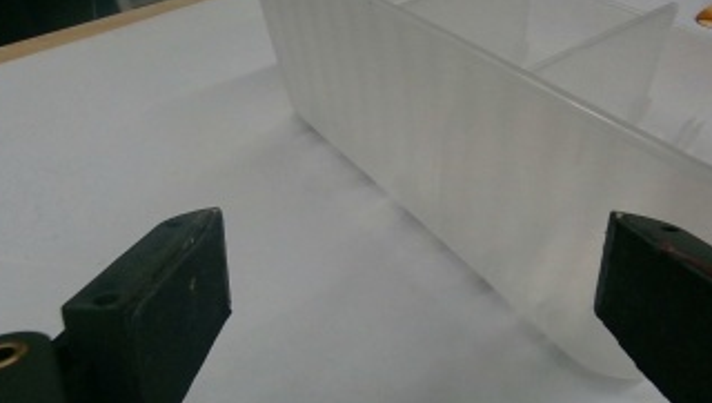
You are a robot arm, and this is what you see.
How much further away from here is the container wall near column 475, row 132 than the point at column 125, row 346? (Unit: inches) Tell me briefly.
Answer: Estimated 3.0in.
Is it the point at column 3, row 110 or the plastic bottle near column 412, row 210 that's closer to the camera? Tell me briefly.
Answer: No plastic bottle in view, so I can't say.
